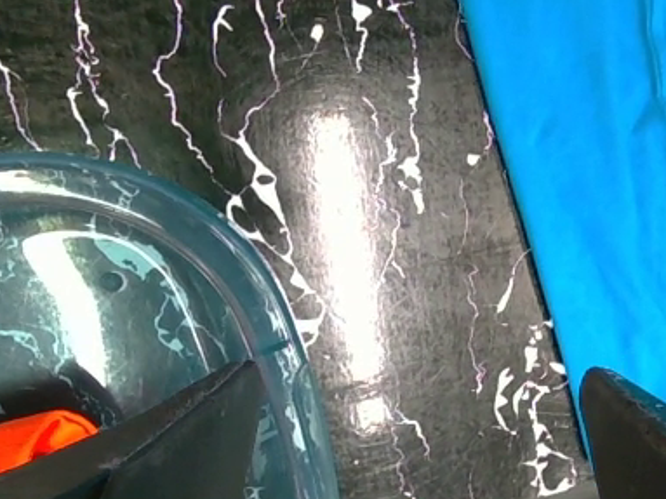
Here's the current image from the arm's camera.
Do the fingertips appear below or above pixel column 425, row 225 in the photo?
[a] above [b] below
[b]
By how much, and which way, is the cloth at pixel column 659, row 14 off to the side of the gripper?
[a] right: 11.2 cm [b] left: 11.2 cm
[a]
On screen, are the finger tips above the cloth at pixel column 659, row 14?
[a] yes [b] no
[b]
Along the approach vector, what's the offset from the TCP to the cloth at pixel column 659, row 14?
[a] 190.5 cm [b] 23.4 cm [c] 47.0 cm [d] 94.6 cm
[b]
